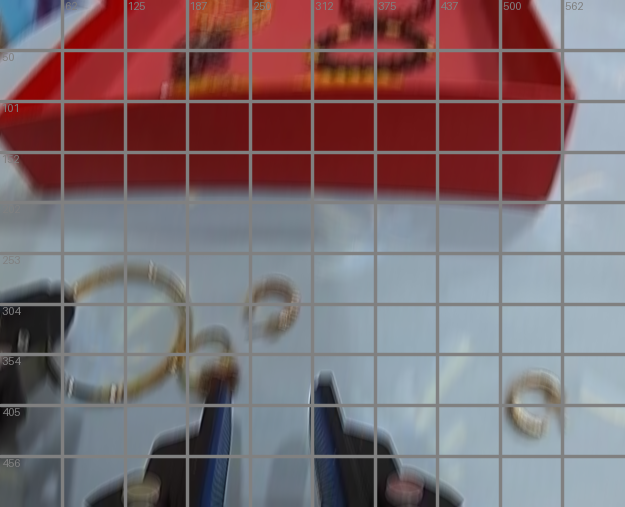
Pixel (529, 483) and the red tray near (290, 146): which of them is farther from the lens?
The red tray near (290, 146)
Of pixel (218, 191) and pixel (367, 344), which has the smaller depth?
Pixel (367, 344)
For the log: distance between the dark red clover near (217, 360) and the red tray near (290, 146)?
Around 3.1 in
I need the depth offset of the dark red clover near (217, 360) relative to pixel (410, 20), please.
Around -4.8 in
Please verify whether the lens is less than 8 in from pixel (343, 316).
Yes
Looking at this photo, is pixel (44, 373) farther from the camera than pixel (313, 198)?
No
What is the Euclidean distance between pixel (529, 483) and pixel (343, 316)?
Around 3.1 in
